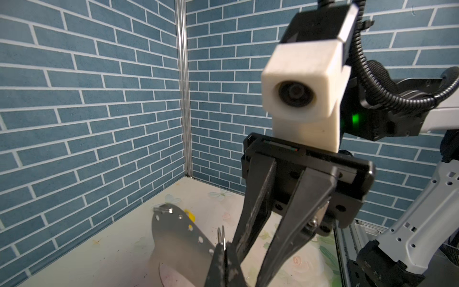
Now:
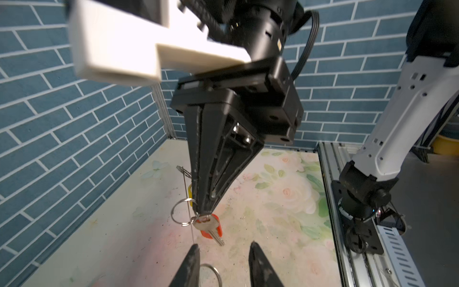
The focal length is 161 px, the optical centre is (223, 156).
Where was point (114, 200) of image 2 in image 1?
[121, 224]
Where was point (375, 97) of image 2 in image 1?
[392, 182]
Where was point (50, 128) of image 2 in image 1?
[96, 146]
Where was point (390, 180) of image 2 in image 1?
[418, 276]
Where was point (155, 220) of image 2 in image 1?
[155, 257]
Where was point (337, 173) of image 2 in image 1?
[354, 253]
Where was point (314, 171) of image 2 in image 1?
[329, 244]
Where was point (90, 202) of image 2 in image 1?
[100, 220]
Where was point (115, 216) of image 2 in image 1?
[118, 241]
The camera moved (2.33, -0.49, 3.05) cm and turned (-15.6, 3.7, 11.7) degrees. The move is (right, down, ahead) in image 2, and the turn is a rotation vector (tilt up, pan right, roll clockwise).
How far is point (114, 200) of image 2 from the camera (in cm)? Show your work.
Match in image 1: (121, 224)
Lens distortion: small, but non-square pixels can throw off triangulation
Estimated depth ≈ 57.3 cm
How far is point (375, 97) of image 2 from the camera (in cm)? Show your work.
Match in image 1: (392, 182)
Lens distortion: small
Without the rotation = (392, 182) rotated by (15.6, -3.7, -11.7) degrees = (372, 105)
Parallax in y = 105 − 97 = 8 px, too small to triangulate
Estimated depth ≈ 53.1 cm
